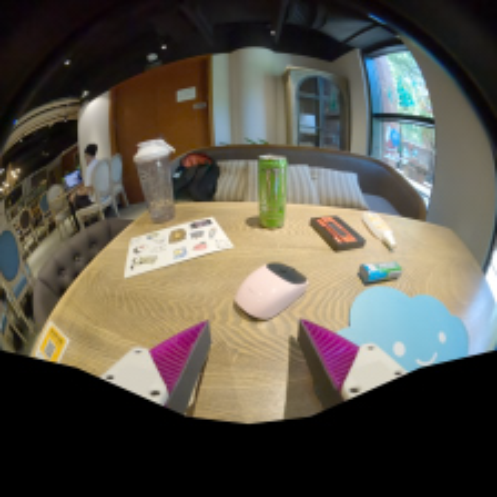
<question>Planning a pinch grasp: is the white computer mouse narrower than the 0.03m finger gap?</question>
<answer>No</answer>
<question>Please give distance of the printed sheet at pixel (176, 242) from the white computer mouse at pixel (269, 289). Round it.</question>
<answer>0.24m</answer>
<question>Which is at a greater distance from the camera, the round wooden table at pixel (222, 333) or the green can?</question>
<answer>The green can</answer>
<question>The printed sheet or the white computer mouse, which one's closer?</question>
<answer>The white computer mouse</answer>
